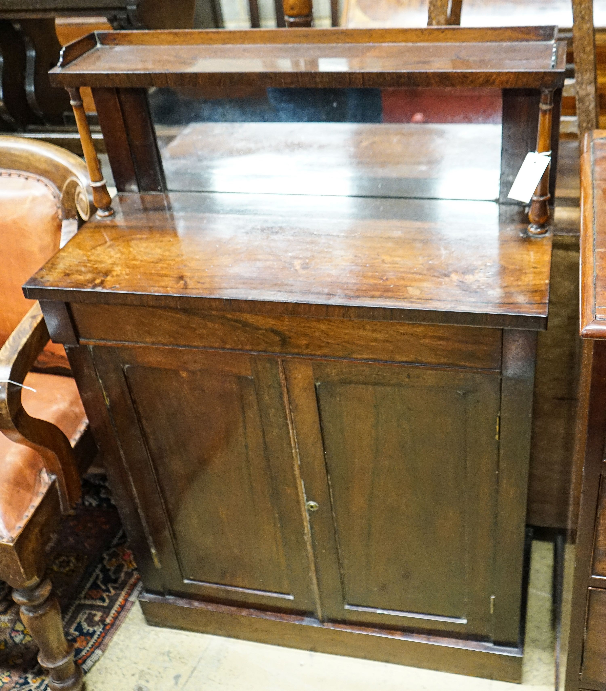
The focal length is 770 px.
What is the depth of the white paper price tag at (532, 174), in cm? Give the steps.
Edge pixels: (550, 150), (523, 202)
True size ~ 10.4 cm
Size in pixels = sqrt((550 - 523)**2 + (202 - 150)**2) = 59 px
Depth = focal length * true size / size in pixels = 770 * 10.4 / 59 = 135.7 cm
